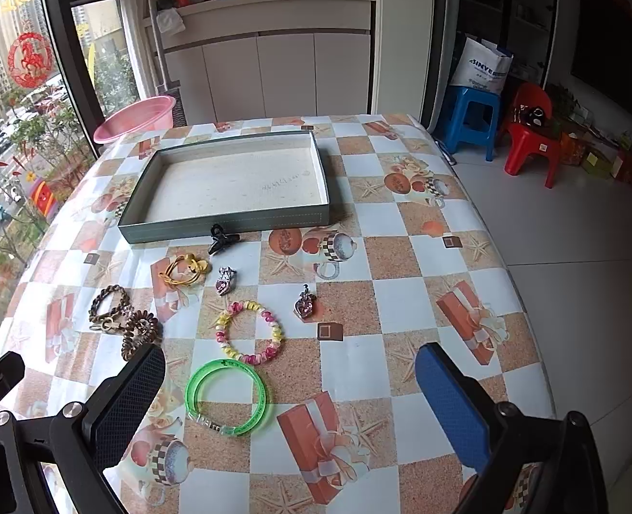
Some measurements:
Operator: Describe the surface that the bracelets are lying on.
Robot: a table with a checkered, patterned tablecloth
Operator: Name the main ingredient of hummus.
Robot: chickpeas
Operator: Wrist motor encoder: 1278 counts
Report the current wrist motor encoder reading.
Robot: The wrist motor encoder reads 1278 counts.
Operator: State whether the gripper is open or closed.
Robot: The gripper is open.
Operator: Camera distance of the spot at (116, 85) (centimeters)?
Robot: ~113.5 cm
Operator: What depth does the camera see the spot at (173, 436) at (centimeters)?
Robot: ~21.3 cm
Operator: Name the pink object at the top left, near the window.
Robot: a pink plastic basin
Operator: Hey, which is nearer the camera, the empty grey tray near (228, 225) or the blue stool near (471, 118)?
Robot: the empty grey tray
